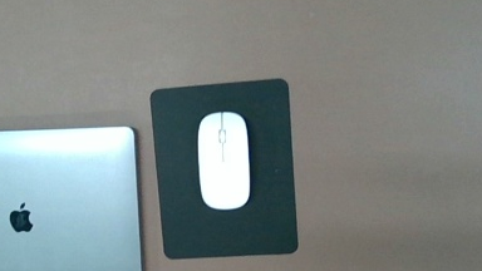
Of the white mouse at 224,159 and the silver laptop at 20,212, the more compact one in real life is the white mouse.
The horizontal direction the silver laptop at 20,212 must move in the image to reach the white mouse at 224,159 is right.
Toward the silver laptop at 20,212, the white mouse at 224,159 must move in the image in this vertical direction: down.
